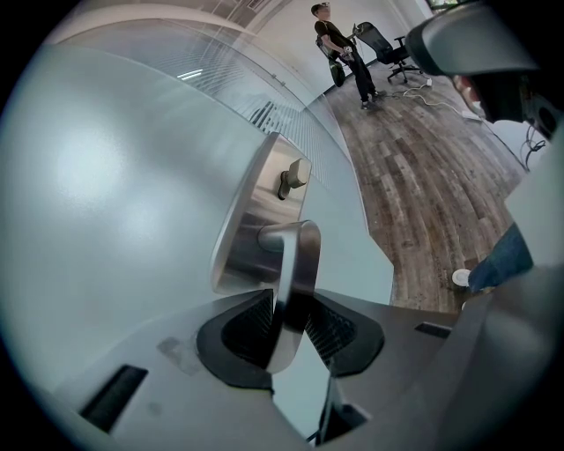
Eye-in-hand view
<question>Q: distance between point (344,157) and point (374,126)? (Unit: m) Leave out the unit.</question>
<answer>0.779</answer>
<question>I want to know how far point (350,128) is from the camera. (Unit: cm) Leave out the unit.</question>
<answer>155.4</answer>
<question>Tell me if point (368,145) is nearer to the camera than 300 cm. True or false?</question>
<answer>true</answer>
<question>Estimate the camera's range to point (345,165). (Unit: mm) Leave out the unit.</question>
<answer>1076</answer>
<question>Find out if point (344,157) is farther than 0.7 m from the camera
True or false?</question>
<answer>true</answer>
